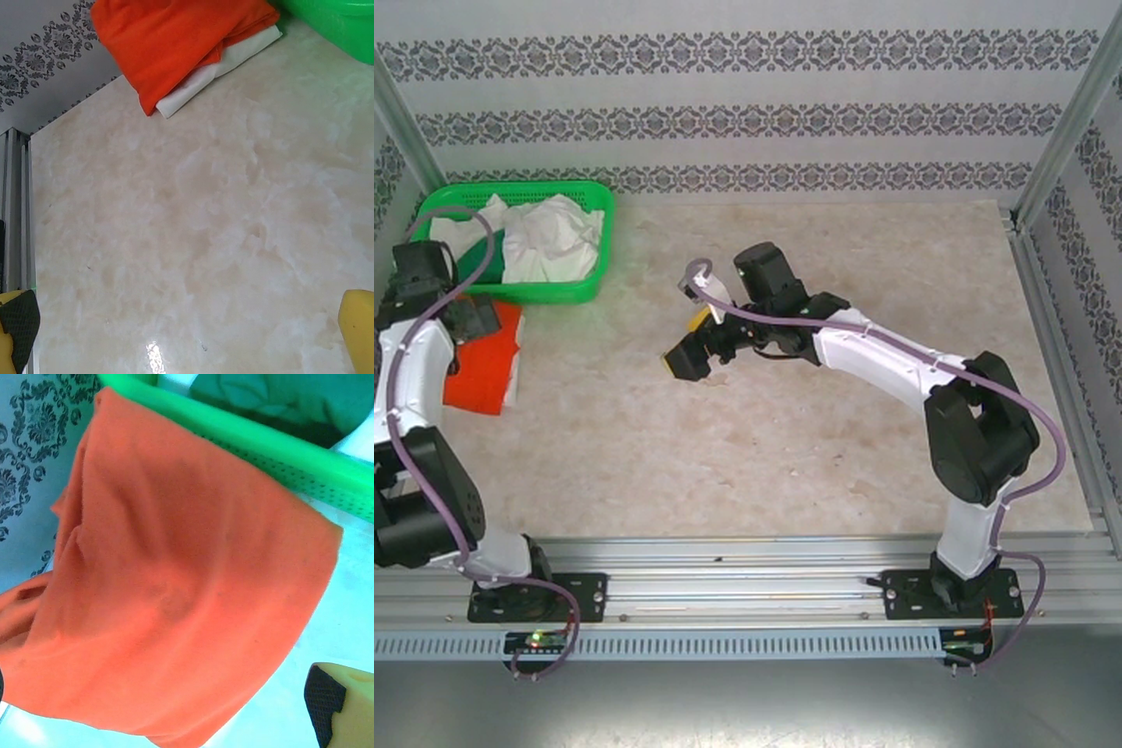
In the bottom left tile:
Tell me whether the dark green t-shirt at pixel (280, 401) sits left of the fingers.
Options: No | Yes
No
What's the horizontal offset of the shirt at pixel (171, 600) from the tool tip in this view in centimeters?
1.0 cm to the right
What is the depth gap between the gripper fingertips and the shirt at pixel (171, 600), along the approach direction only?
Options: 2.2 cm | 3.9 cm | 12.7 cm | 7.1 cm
7.1 cm
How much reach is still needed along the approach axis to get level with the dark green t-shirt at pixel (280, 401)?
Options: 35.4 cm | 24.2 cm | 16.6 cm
16.6 cm
